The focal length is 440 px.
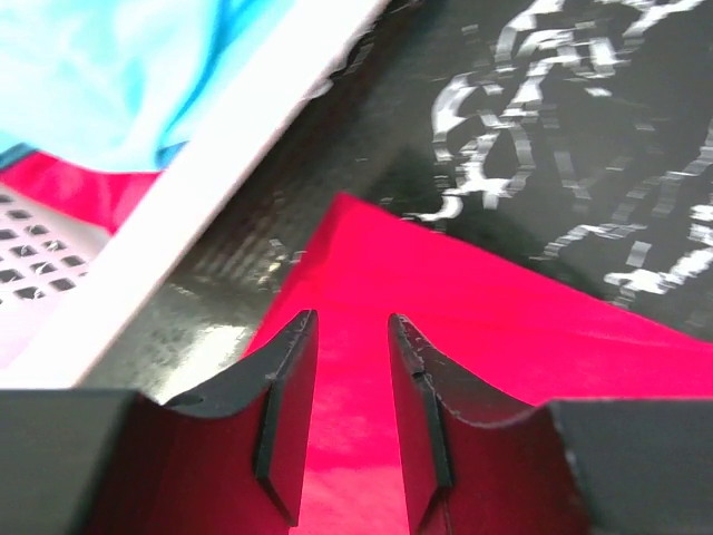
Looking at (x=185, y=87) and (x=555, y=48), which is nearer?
(x=185, y=87)

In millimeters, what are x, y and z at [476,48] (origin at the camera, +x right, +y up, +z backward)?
(54, 102, -196)

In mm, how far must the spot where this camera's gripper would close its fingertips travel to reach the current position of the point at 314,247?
63

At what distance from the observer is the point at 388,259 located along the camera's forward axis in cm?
19.8

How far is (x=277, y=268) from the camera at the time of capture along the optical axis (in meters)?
0.203

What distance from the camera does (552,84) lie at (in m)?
0.195

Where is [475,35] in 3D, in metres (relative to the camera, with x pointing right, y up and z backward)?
(0.053, 0.108, -0.196)

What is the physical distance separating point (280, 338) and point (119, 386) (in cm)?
13.7

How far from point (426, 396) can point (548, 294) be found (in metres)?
0.132

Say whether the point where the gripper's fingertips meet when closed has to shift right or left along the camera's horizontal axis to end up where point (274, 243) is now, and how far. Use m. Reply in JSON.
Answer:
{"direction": "left", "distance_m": 0.037}

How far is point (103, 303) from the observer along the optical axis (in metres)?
0.098

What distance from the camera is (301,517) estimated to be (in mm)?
205

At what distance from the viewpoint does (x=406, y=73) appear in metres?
0.198

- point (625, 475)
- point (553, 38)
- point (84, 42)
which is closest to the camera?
point (625, 475)

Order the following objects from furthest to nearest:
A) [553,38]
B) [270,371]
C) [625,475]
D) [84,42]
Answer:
[553,38], [84,42], [270,371], [625,475]

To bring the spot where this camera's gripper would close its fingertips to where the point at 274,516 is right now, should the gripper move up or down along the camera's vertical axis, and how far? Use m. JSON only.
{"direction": "down", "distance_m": 0.031}

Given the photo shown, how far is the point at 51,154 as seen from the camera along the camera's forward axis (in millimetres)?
152

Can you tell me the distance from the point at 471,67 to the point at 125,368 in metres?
0.216

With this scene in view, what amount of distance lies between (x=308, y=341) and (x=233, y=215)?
0.310 feet

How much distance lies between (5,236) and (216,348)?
95mm

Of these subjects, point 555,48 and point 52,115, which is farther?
point 555,48

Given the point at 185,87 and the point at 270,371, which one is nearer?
the point at 270,371

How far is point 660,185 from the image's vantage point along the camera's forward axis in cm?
19.4

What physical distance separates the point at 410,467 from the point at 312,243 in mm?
115

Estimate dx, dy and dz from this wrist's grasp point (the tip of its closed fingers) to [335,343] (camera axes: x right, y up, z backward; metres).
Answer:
(-0.008, -0.014, -0.053)

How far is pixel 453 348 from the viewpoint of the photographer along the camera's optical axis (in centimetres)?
20.0

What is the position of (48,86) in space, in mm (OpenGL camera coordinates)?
(-100, 60, -139)
